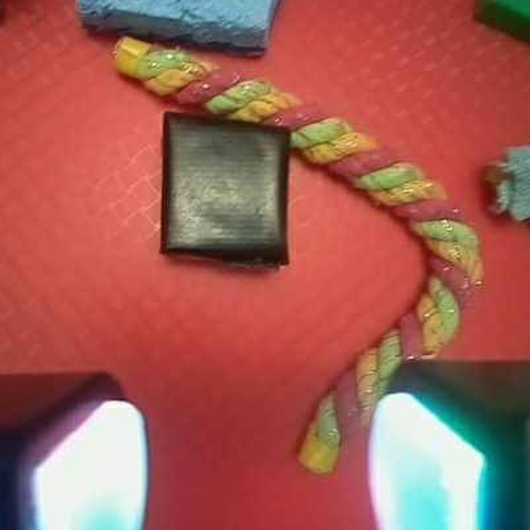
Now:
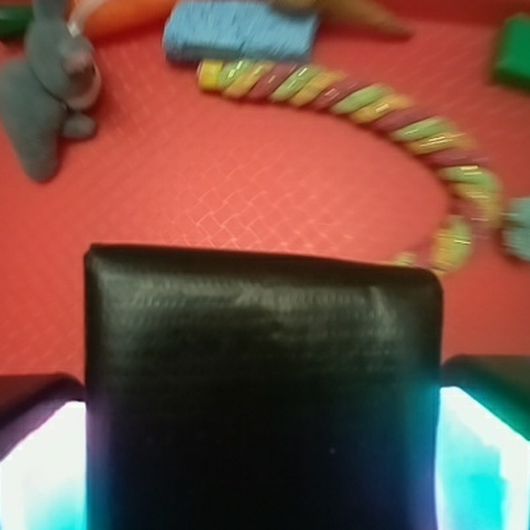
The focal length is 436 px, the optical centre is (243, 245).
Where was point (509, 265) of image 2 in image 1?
[493, 223]
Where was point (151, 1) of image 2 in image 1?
out of view
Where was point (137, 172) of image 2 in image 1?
[53, 81]
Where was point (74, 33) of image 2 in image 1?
out of view
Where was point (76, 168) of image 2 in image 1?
out of view
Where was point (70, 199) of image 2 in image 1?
out of view
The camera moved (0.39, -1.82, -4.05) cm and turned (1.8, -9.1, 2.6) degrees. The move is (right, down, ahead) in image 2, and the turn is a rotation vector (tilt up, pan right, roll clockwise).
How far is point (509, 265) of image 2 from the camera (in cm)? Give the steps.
In image 1: (493, 223)
Lens distortion: too large to triangulate
Depth by eye ≈ 19.8 cm
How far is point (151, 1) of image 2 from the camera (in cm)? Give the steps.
In image 1: out of view, so can't triangulate
Depth by eye ≈ 20.4 cm
